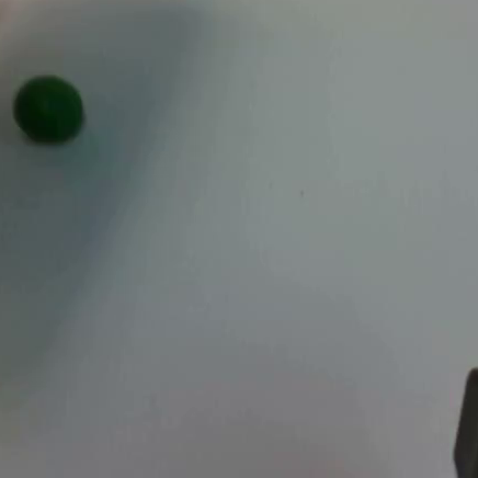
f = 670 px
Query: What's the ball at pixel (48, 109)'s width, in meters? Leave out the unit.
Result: 0.043
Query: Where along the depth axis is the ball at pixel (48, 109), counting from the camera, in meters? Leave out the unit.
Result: 0.426
